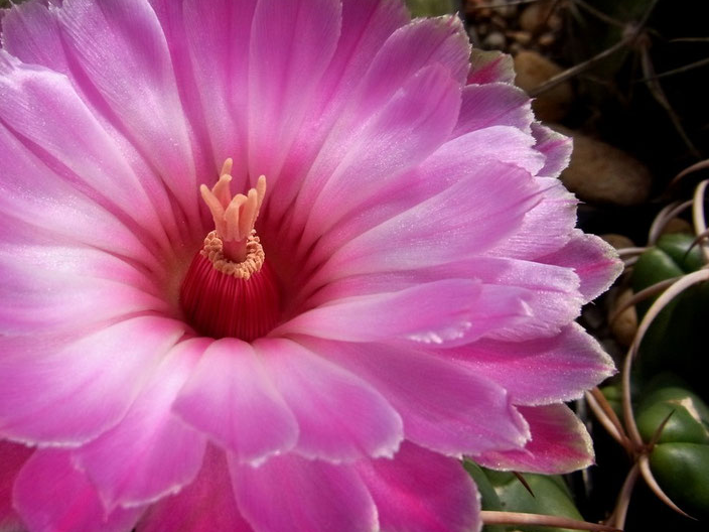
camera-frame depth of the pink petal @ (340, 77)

12.0 cm

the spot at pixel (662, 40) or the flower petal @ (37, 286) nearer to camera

The flower petal @ (37, 286)

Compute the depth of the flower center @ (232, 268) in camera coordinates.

12.0 cm

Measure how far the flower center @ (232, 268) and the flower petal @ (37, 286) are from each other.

2.4 cm

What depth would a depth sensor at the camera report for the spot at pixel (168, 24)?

11.8 cm

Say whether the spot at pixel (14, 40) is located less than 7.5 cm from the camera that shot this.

Nope

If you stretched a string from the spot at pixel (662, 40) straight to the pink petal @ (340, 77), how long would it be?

6.8 cm

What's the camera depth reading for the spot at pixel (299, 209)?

12.9 cm

